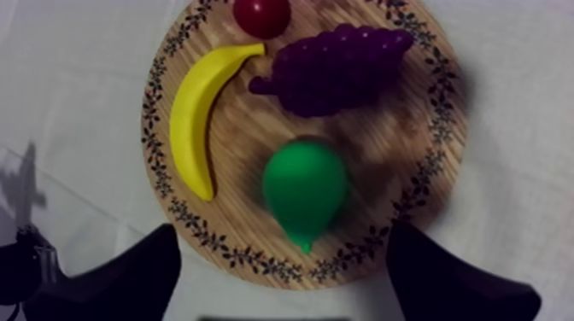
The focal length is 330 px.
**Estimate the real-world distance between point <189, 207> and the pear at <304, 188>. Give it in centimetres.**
Just about 13.6 centimeters.

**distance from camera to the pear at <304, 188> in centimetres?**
The pear at <304, 188> sits about 22.5 centimeters away.

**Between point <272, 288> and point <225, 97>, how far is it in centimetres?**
It comes to 18.2 centimeters.

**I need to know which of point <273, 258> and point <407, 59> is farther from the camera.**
I'd go with point <273, 258>.

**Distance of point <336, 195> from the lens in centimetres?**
23.2 centimeters or so.

